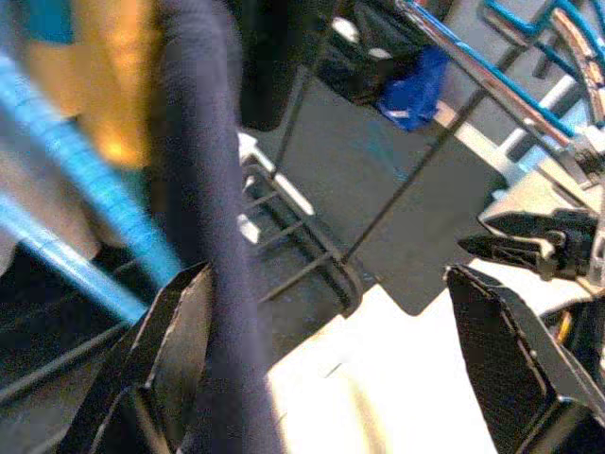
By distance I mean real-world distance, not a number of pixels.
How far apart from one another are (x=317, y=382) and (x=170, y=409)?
87.0cm

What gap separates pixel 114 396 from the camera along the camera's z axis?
0.06m

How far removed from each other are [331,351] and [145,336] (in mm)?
903

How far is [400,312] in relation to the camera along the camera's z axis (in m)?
1.04

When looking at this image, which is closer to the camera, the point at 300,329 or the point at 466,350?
the point at 466,350

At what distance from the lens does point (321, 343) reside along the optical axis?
933mm

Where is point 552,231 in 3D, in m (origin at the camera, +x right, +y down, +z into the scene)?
(0.233, 0.005, 0.361)

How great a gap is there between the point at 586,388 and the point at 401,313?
101.7cm

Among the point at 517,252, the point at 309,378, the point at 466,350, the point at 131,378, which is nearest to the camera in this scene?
the point at 131,378

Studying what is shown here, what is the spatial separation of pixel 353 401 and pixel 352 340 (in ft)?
0.46

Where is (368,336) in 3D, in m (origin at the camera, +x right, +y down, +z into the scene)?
(0.158, 0.278, 0.974)

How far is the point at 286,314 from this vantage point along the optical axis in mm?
938

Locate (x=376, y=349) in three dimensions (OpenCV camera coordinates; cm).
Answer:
(17.7, 30.7, 96.0)

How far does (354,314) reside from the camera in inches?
39.18

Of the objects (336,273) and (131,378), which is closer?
(131,378)

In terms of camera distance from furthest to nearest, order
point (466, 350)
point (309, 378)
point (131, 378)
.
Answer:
point (309, 378), point (466, 350), point (131, 378)

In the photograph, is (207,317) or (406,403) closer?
(207,317)

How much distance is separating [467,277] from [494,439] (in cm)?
3.6

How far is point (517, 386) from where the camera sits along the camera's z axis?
7.3cm

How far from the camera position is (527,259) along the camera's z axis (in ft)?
1.18

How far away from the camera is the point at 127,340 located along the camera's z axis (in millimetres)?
75

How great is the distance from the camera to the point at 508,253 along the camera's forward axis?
1.210 feet

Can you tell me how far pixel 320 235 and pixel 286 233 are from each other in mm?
97
